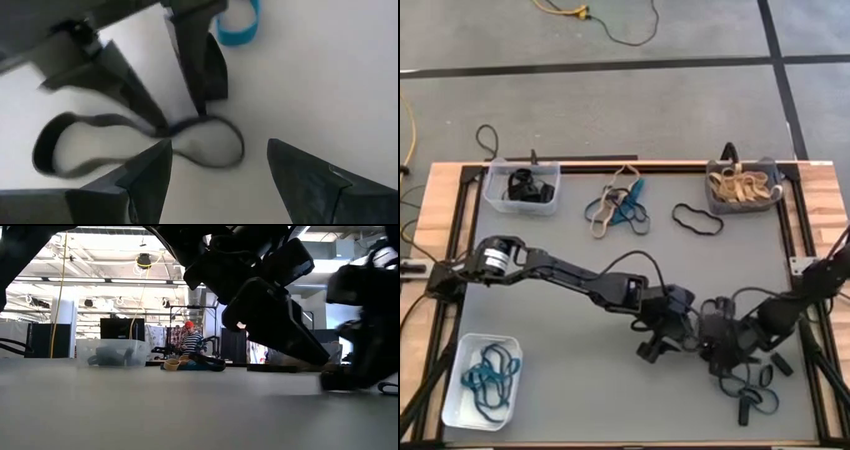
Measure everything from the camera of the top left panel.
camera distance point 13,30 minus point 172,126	-8 centimeters.
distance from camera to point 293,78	16 centimeters.
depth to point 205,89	15 centimeters.
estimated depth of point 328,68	16 centimeters.
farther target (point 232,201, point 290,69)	Point 290,69.
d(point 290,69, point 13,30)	17 centimeters.
